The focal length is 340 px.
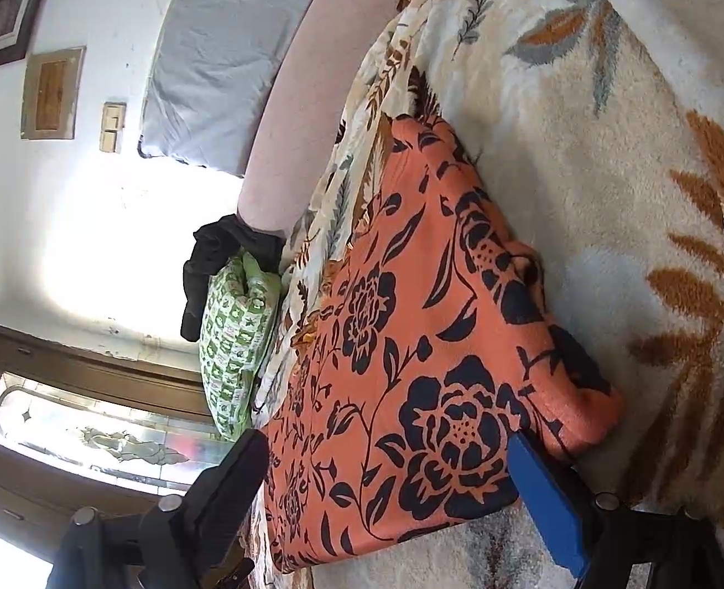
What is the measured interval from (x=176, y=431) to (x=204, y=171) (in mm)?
1049

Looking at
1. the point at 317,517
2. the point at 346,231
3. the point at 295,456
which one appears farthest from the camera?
the point at 346,231

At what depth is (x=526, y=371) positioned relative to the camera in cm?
8.7

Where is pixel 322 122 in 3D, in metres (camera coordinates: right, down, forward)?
(-0.080, -0.335, 0.600)

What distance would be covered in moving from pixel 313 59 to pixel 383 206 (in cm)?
49.2

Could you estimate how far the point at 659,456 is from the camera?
2.29 inches

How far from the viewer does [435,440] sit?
13.0cm

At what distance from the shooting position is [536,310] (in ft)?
0.308

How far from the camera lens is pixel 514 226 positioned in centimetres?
14.4

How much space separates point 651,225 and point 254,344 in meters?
0.792

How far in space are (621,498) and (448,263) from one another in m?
0.116

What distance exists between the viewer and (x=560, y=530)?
0.181ft

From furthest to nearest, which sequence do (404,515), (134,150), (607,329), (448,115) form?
(134,150) > (448,115) > (404,515) > (607,329)

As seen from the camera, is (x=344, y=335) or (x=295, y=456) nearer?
(x=344, y=335)

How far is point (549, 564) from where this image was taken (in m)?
0.076

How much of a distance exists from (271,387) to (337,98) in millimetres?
615

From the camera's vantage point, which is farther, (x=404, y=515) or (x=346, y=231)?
(x=346, y=231)

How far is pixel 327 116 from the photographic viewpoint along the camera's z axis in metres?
0.591

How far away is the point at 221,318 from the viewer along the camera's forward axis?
0.761m

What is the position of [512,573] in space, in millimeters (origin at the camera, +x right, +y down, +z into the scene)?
(57, 105, 88)

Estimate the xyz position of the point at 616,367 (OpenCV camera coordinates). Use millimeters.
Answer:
(77, 20, 81)

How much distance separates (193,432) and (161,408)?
185 millimetres
